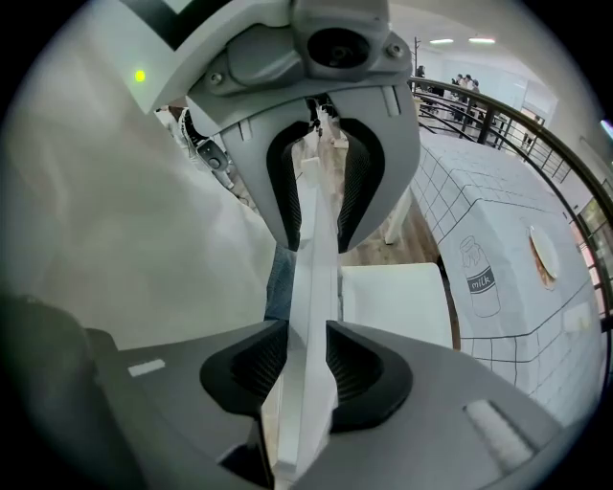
What's the camera's distance to pixel <299, 368> (cm)? Answer in a sentence. Answer: By my estimate, pixel <299, 368> is 7.8 centimeters from the camera.
I'm trying to figure out if pixel <244, 155> or pixel <424, 206> is closer to the camera. Which? Answer in a sentence. Answer: Of pixel <244, 155> and pixel <424, 206>, the camera is closer to pixel <244, 155>.
depth check: pixel <398, 208> vs pixel <290, 343>, which is farther
Answer in a sentence. Answer: Of pixel <398, 208> and pixel <290, 343>, the more distant from the viewpoint is pixel <398, 208>.
nearer the camera? pixel <249, 129> or pixel <388, 203>
Answer in a sentence. Answer: Of pixel <249, 129> and pixel <388, 203>, the lower depth value goes to pixel <249, 129>.
Please compute the straight-line distance between pixel <290, 343> and pixel <424, 206>. In cm, please. Answer in a sentence. Answer: The vector from pixel <290, 343> to pixel <424, 206> has a length of 59.2 centimeters.
Measure pixel <299, 368> to pixel <388, 203>, straight line. In cm, please. Answer in a sentence. Answer: distance from pixel <299, 368> to pixel <388, 203> is roughly 12.9 centimeters
